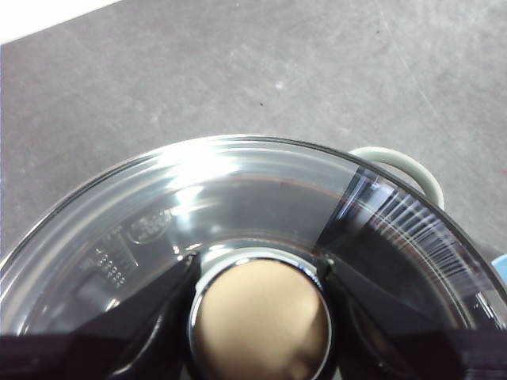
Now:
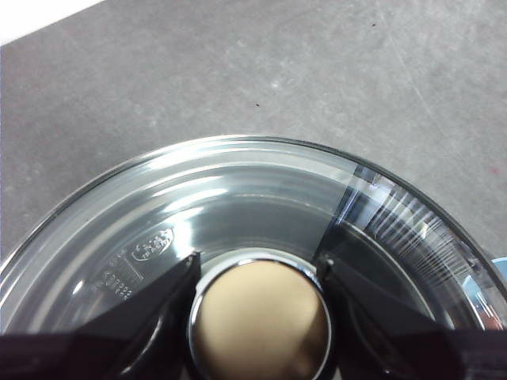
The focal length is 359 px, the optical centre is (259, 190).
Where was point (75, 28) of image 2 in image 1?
[80, 29]
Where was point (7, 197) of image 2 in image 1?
[0, 189]
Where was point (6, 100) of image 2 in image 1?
[6, 95]
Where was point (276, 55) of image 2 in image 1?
[280, 58]
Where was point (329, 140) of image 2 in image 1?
[335, 139]
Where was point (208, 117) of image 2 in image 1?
[211, 115]
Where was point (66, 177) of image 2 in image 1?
[62, 170]
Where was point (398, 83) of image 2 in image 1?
[403, 86]
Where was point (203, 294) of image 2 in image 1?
moved
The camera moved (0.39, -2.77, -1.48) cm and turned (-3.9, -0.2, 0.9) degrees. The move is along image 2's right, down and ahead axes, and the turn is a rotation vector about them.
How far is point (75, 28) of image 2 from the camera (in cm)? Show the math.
Match in image 1: (80, 29)
Lens distortion: small
Without the rotation = (80, 29) rotated by (3.9, 0.2, -0.9) degrees = (73, 2)
Shift in y = 2 - 28 = -26 px
Pixels from centre = 2 - 190 = -188 px
Depth = (focal length * move down - pixels from centre * move ahead) / shift = (359 * (-2.77) - (-188) * (-1.48)) / (-26) = (-994.43 - 278.24) / (-26) = -1272.67 / (-26) = 48.9 cm
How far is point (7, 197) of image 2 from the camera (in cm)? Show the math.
Match in image 1: (0, 189)
Lens distortion: small
Without the rotation = (0, 189) rotated by (3.9, 0.2, -0.9) degrees = (1, 169)
Shift in y = 169 - 197 = -28 px
Pixels from centre = 169 - 190 = -21 px
Depth = (focal length * move down - pixels from centre * move ahead) / shift = (359 * (-2.77) - (-21) * (-1.48)) / (-28) = (-994.43 - 31.08) / (-28) = -1025.51 / (-28) = 36.6 cm
